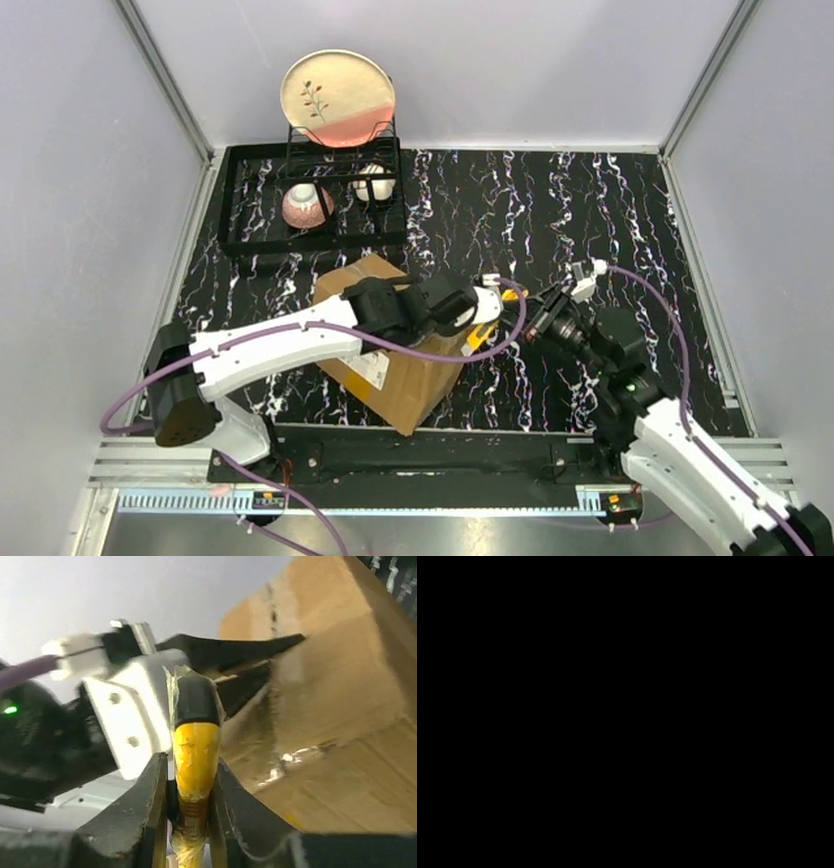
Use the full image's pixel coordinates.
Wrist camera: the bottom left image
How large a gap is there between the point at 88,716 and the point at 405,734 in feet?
0.617

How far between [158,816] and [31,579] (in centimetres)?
78.4

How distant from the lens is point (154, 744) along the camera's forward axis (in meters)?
0.160

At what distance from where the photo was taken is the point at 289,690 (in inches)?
10.14

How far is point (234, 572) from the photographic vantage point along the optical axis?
83.0 cm

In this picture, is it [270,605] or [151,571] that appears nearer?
[270,605]

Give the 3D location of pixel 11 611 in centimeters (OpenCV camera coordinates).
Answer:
(-37.8, -19.3, 75.0)

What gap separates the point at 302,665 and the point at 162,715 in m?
0.136

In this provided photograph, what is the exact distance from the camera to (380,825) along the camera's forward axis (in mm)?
224

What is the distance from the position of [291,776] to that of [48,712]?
158mm

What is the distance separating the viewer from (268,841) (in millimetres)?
73

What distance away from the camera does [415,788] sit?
0.209 meters

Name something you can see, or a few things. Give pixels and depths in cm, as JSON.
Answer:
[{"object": "box", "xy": [364, 693], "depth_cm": 20.6}]

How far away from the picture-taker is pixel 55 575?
0.754 meters

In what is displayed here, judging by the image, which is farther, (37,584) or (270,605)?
(37,584)

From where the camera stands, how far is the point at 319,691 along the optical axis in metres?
0.234

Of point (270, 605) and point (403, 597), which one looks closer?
point (270, 605)

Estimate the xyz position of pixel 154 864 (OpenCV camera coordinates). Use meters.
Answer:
(-0.009, 0.026, 0.068)
